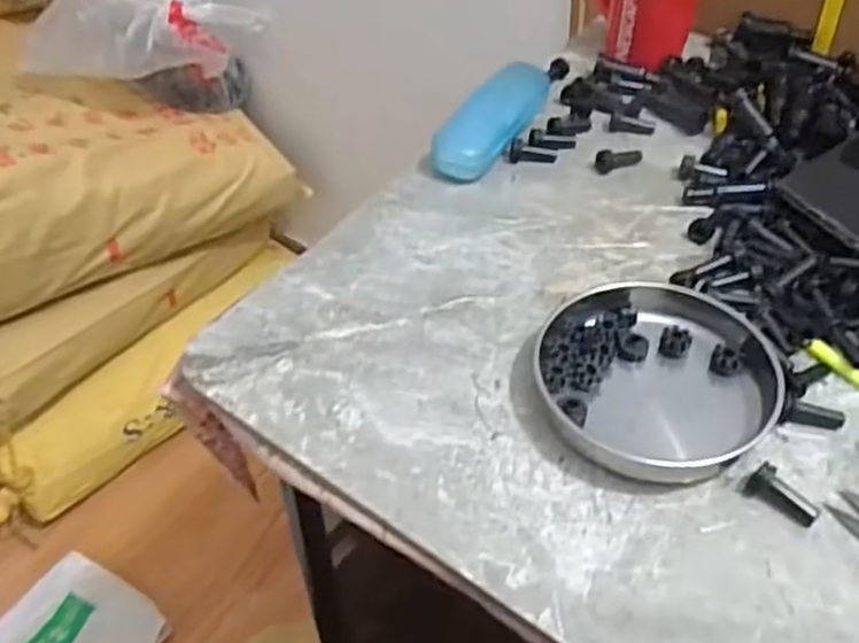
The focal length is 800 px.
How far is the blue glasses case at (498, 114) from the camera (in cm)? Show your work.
Opposite edges: (537, 66), (439, 174)
Actual span ≈ 11.9 cm
Span in pixels = √((537 - 439)² + (174 - 66)²) = 146 px
Depth = focal length × actual span / span in pixels = 800 × 11.9 / 146 = 65.2 cm
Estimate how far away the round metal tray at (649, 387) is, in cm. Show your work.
Opposite edges: (533, 378), (784, 378)
Actual span ≈ 15.1 cm
Span in pixels = 784 - 533 = 251 px
Depth = focal length × actual span / span in pixels = 800 × 15.1 / 251 = 48.1 cm
